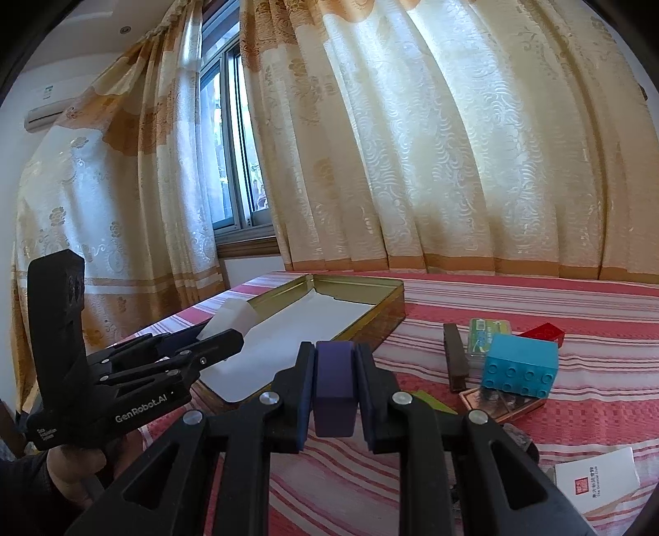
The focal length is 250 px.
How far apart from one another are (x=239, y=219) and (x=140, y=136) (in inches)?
30.66

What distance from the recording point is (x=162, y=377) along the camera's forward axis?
4.18 inches

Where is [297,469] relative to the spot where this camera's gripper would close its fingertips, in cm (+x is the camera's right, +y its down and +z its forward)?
(-2.7, 9.9, 1.8)

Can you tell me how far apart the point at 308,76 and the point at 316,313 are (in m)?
0.58

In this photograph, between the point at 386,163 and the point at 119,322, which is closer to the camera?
the point at 386,163

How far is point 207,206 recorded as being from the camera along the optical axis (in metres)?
0.96

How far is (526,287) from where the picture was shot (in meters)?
0.37

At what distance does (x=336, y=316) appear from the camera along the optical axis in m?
0.40

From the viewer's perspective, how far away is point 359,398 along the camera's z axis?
84mm

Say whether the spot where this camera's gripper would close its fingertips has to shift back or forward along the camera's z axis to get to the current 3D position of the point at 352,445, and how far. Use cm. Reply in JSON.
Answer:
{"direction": "forward", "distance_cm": 3.5}

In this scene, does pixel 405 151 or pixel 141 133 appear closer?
pixel 405 151

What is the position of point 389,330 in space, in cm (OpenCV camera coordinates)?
(7.3, 6.1, 31.7)

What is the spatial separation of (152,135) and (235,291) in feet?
3.55

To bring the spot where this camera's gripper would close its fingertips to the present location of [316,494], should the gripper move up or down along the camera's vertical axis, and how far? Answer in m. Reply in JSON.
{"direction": "down", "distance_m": 0.104}

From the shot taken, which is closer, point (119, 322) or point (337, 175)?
point (337, 175)

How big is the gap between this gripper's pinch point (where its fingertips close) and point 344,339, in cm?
11.5

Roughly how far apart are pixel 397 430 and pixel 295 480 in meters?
0.13

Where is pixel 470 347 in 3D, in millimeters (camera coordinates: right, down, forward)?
(137, 63, 219)

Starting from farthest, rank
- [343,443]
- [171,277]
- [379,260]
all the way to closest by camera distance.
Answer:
[171,277], [379,260], [343,443]

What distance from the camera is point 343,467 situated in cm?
14.6

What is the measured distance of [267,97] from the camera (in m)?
0.56

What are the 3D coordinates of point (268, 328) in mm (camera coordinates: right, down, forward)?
(-98, 69, 377)

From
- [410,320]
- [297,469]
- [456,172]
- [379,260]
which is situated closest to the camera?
[297,469]

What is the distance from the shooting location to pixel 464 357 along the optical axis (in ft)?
0.68

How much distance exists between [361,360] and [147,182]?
1.36 meters

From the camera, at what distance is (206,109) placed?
0.87 meters

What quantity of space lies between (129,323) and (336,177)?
108.3cm
